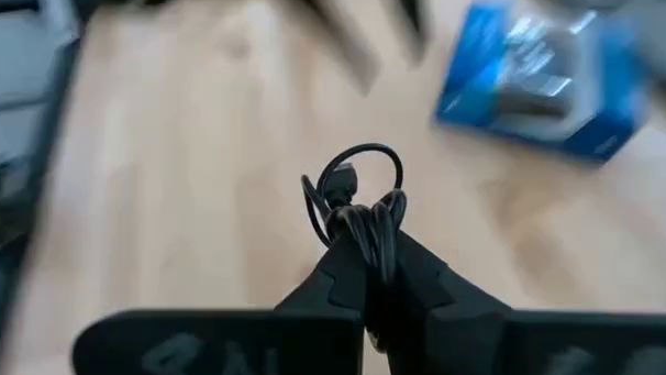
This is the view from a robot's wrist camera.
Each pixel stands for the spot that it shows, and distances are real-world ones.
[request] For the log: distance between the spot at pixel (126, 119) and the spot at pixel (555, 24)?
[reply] Roughly 54.4 cm.
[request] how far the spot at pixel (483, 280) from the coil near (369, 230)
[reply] Roughly 25.5 cm.
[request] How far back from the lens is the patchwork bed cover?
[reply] No patchwork bed cover in view, so I can't say.
